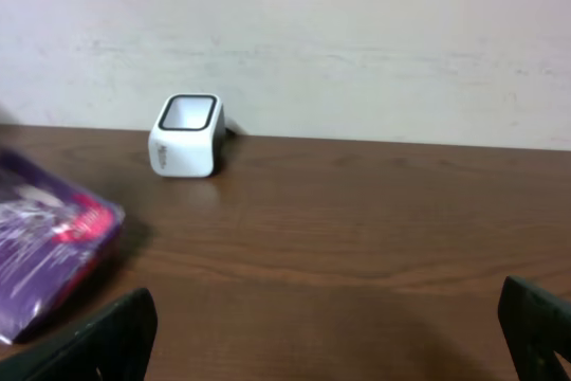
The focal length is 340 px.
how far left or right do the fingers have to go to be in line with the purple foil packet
236 millimetres left
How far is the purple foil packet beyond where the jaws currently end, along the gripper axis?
184 millimetres
